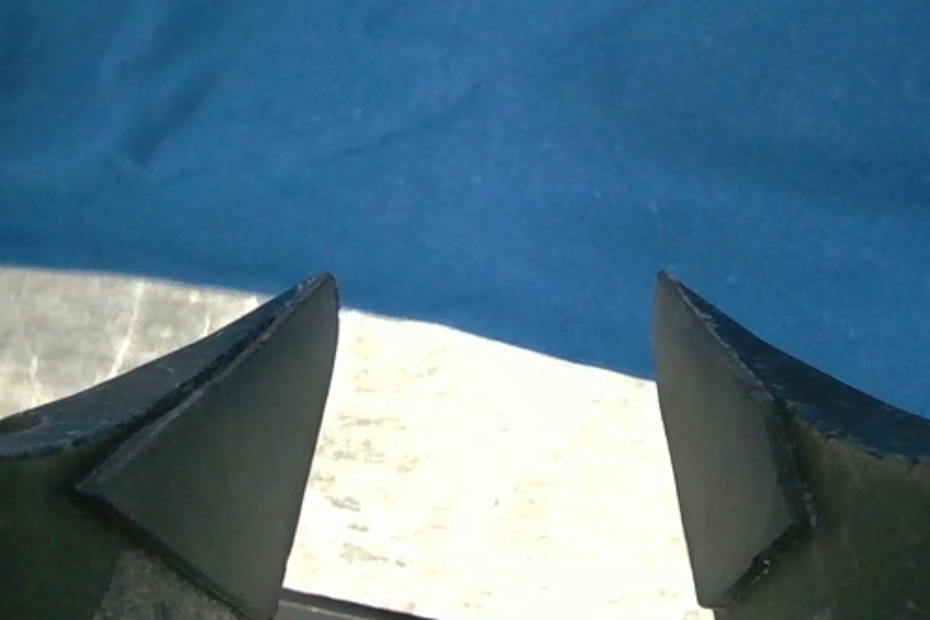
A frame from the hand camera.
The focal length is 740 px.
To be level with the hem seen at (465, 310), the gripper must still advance 55 millimeters.
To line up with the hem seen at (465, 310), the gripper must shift left.
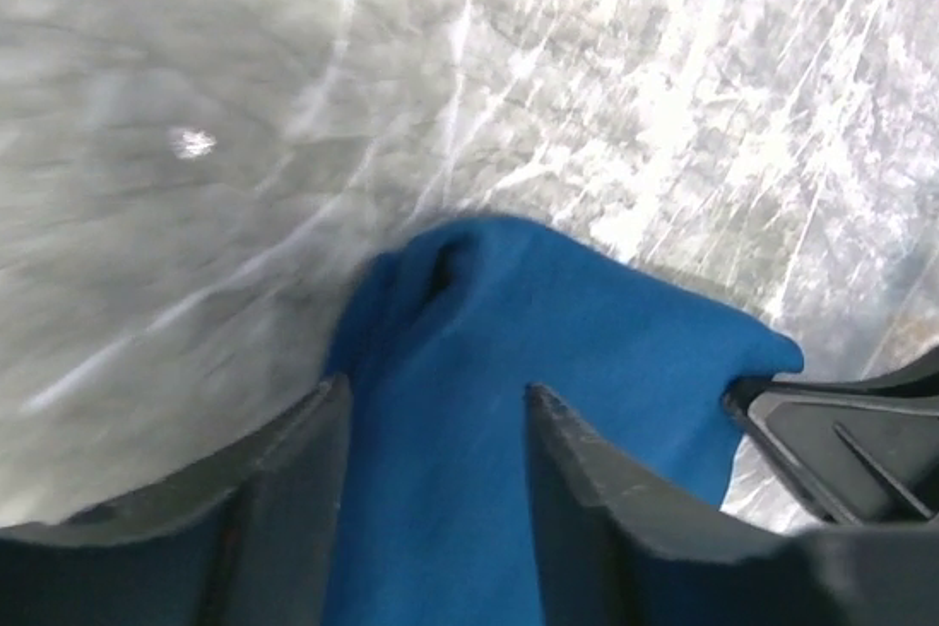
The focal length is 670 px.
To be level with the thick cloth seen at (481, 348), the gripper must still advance 38 millimeters.
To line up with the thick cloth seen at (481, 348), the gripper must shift right.
